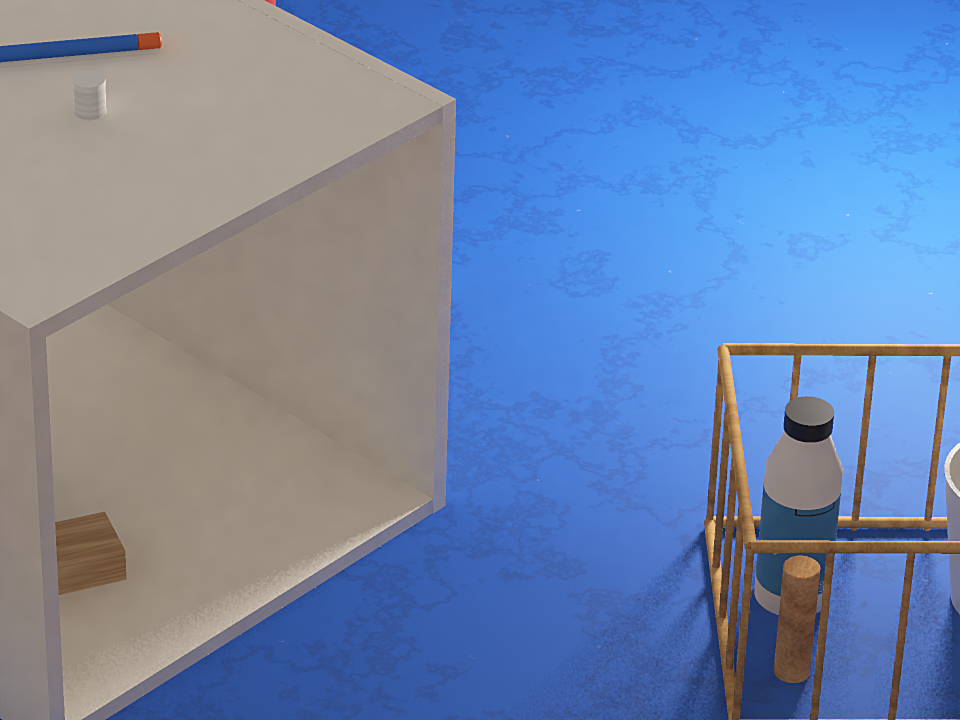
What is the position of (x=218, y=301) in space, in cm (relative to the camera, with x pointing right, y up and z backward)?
(-17.3, 3.9, -250.2)

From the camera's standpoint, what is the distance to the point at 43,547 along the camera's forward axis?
214.8cm

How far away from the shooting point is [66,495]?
2.42 m

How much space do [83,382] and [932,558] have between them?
1.887 feet

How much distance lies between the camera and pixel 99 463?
2.45 meters

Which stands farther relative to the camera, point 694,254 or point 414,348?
point 694,254

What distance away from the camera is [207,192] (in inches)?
85.56

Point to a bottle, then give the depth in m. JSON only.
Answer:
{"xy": [799, 494], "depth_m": 2.302}

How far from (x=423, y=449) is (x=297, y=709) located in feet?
0.72

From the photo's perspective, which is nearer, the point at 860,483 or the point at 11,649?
the point at 11,649

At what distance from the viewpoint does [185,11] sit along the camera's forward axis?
2339 millimetres

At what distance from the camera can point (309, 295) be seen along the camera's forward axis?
242.9 centimetres

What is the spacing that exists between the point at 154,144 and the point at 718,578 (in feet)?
1.51

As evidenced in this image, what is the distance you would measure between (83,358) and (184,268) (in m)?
0.10

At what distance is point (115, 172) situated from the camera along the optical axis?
218.8cm

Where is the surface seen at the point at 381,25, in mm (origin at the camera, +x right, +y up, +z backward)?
(-76, 260, -2934)

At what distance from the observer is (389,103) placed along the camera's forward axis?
225.8cm
